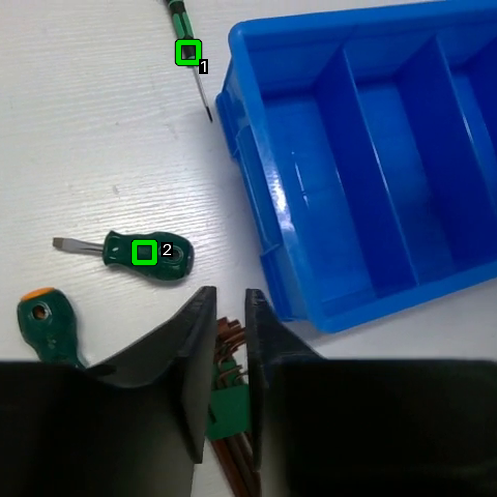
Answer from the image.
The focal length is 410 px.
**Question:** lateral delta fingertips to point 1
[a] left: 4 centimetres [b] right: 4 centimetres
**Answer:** a

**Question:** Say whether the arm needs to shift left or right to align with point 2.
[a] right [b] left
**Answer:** b

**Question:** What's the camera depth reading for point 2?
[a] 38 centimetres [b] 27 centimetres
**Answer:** b

